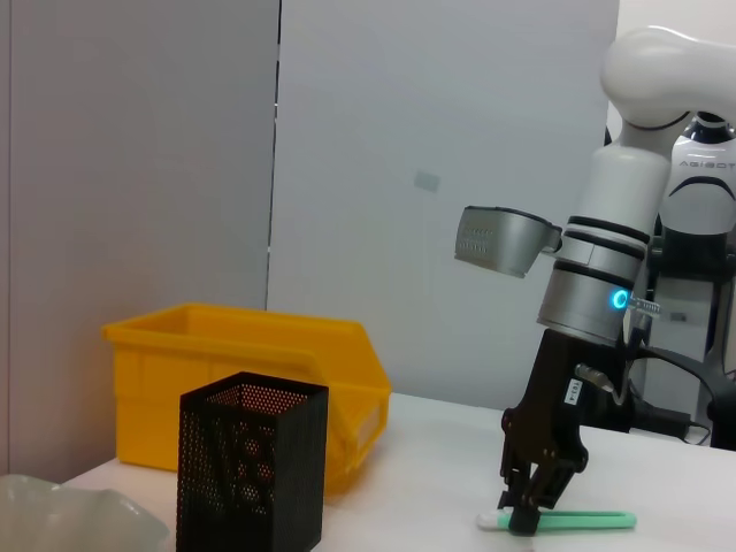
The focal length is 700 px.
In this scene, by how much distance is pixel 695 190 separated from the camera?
212.8 centimetres

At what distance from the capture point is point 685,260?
7.309 feet

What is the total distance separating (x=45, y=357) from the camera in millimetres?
572

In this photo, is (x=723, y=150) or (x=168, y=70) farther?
(x=723, y=150)

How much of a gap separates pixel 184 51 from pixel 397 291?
37.4cm

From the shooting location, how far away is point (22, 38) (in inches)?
20.54

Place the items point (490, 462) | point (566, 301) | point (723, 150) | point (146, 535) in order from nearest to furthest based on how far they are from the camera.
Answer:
point (146, 535)
point (566, 301)
point (490, 462)
point (723, 150)

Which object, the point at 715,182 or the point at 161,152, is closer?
the point at 161,152

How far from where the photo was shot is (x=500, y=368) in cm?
86.7

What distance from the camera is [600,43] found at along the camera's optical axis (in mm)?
796

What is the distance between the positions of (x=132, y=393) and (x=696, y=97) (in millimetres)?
469

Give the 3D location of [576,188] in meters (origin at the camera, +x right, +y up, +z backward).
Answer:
(0.252, 0.105, -0.820)

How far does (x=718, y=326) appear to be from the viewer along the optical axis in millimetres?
2286

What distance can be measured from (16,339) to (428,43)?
55.6cm

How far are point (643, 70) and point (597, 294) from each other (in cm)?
14.5

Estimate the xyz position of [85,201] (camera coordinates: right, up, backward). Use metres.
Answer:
(-0.232, 0.065, -0.596)

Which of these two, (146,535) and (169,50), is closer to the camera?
(146,535)

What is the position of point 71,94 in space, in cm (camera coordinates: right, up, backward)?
(-23.3, 14.8, -57.2)

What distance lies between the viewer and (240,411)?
42.3 centimetres

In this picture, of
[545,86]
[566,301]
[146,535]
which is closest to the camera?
[146,535]

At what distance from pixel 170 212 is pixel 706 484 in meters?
0.564

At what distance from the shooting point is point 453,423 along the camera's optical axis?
75.9 centimetres

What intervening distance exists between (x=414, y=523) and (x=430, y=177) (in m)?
0.452
